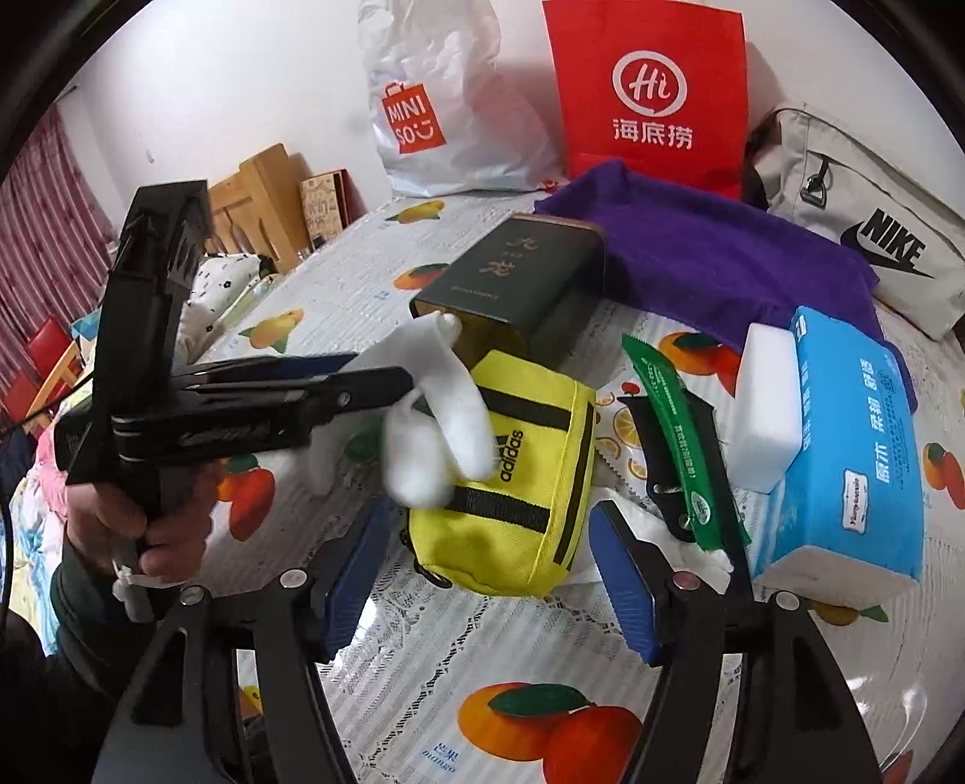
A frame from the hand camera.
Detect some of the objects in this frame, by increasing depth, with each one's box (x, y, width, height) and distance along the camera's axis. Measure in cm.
white sponge: [727, 324, 75, 169], 13.3 cm
white tissue: [562, 487, 171, 108], 13.4 cm
yellow adidas pouch: [408, 350, 187, 247], 13.4 cm
white tissue: [301, 312, 197, 196], 14.7 cm
green sachet: [622, 335, 101, 216], 18.1 cm
dark green box: [410, 213, 196, 155], 18.9 cm
purple towel: [535, 160, 382, 251], 27.6 cm

